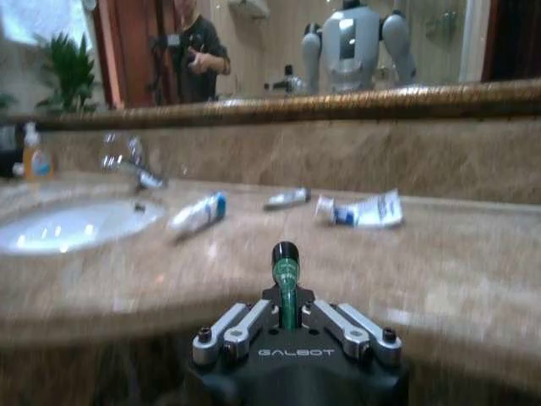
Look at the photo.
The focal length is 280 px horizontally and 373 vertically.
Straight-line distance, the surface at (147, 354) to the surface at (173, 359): 3.7cm.
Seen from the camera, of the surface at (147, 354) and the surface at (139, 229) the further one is the surface at (139, 229).
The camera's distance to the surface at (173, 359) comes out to 39.1cm.
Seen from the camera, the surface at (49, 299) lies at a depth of 35.9cm.
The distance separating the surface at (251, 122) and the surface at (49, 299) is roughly 51.7cm.
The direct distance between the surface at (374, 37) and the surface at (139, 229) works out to 127.6cm.
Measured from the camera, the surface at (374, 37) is 133.6cm away.
